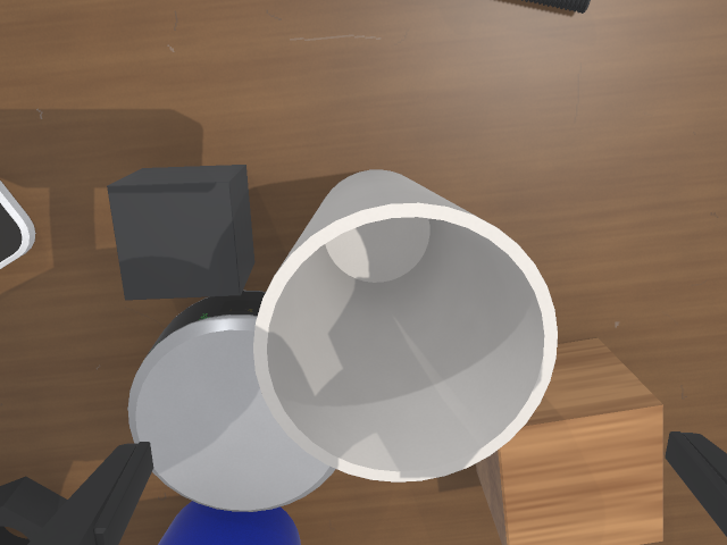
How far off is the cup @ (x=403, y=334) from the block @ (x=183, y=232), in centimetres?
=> About 8.1 centimetres
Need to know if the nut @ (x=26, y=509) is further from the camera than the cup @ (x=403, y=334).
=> Yes
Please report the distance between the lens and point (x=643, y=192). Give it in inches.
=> About 9.8 inches
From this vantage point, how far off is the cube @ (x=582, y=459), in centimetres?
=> About 21.7 centimetres
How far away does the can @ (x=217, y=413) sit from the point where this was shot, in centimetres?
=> About 23.2 centimetres
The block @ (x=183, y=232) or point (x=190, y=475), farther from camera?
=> Point (x=190, y=475)
